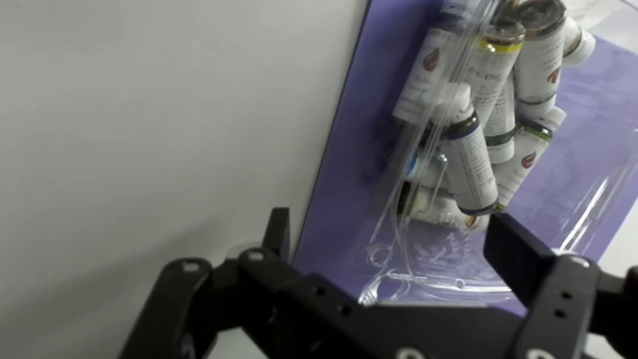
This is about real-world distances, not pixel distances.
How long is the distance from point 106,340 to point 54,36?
0.171 meters

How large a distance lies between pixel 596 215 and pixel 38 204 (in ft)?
1.363

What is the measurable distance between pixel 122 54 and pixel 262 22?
0.205 feet

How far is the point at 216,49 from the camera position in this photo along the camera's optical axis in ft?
0.555

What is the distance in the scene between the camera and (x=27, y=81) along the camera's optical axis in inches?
5.90

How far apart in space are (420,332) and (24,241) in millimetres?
190

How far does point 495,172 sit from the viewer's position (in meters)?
0.243

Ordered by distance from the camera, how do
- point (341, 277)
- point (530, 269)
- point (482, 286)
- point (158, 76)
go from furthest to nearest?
point (482, 286), point (341, 277), point (158, 76), point (530, 269)

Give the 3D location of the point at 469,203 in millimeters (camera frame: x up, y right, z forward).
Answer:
(-12, 85, 208)

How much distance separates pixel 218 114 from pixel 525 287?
0.153 meters

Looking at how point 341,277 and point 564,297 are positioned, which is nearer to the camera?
point 564,297

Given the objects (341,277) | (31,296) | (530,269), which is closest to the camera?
(530,269)

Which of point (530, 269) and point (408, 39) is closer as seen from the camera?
point (530, 269)

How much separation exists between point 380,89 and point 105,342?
221mm

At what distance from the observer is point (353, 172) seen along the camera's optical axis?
228 millimetres

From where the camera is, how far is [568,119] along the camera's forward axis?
0.262 metres

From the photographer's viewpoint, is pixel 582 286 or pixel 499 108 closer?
pixel 582 286

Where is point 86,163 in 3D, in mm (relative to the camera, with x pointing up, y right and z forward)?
(8, -110, 172)

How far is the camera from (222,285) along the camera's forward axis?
110 mm

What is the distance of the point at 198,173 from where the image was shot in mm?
195

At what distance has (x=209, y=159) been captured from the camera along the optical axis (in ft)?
0.635

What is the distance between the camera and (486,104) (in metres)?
0.192

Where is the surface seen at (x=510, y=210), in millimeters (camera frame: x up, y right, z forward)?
(-22, 148, 284)
